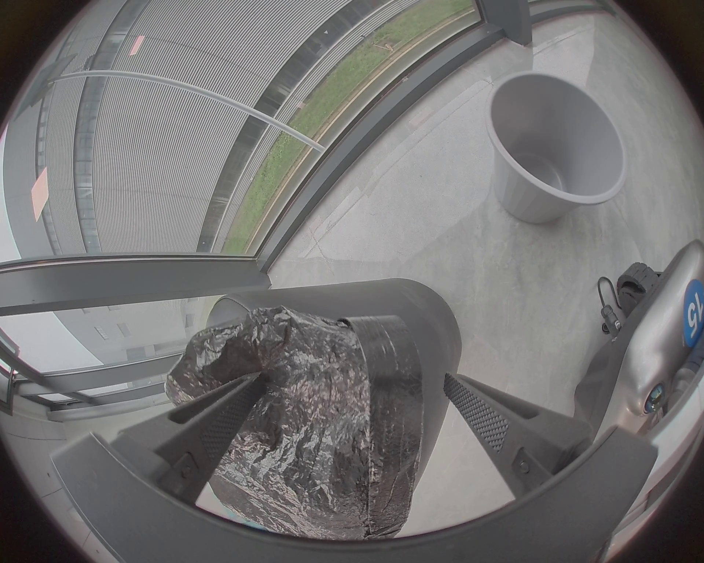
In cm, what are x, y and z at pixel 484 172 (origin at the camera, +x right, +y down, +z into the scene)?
(32.4, -27.0, 36.8)

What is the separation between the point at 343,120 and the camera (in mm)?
492

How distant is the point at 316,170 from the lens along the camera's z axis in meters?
0.61

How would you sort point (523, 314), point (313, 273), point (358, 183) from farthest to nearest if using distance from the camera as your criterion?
point (313, 273) > point (358, 183) > point (523, 314)

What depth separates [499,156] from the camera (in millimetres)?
193

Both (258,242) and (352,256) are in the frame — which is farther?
(258,242)

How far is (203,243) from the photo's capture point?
633mm

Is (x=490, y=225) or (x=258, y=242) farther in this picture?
(x=258, y=242)

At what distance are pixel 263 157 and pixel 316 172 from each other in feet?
0.63

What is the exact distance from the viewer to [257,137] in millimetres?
424

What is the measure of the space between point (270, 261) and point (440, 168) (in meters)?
0.77

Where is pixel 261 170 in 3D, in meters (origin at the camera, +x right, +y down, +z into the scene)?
(-0.292, -0.362, 0.528)

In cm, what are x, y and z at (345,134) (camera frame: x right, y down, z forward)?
(-2.2, -49.0, 53.3)

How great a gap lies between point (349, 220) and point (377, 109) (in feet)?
1.22

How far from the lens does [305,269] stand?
73.6 centimetres

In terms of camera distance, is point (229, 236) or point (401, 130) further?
point (229, 236)

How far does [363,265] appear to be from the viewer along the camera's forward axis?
586 millimetres

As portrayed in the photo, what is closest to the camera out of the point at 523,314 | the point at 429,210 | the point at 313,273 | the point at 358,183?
the point at 523,314

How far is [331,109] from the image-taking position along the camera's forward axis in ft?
1.47

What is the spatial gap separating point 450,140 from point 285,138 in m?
0.47

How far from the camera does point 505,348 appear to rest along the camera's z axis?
1.201ft

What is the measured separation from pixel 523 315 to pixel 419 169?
1.490ft

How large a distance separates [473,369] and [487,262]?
0.27 metres
